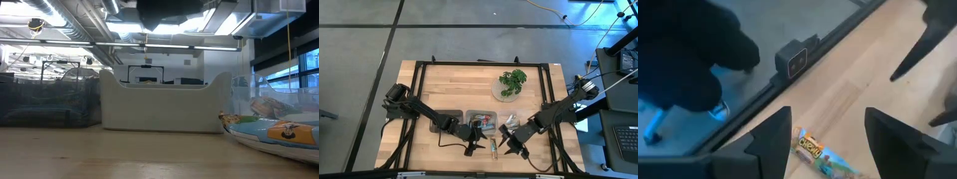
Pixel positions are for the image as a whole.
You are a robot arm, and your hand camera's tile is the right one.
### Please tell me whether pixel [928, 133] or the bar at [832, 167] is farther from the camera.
pixel [928, 133]

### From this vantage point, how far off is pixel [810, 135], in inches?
10.4 in

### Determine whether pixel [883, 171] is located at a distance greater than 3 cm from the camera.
yes

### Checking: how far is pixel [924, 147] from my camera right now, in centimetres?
6.4 cm

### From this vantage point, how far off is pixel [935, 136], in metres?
0.288 m

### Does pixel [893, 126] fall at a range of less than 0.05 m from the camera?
no

